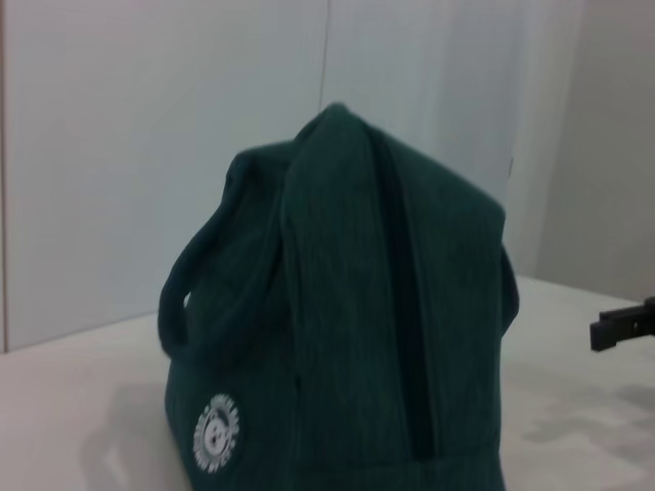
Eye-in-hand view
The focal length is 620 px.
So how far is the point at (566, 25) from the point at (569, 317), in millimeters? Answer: Approx. 855mm.
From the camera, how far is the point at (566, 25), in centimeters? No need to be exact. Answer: Approx. 130cm.
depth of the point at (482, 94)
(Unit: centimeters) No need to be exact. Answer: Approx. 106cm.
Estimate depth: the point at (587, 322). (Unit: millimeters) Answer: Approx. 673mm.
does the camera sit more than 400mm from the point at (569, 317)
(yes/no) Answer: Yes.
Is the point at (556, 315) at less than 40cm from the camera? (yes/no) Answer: No.
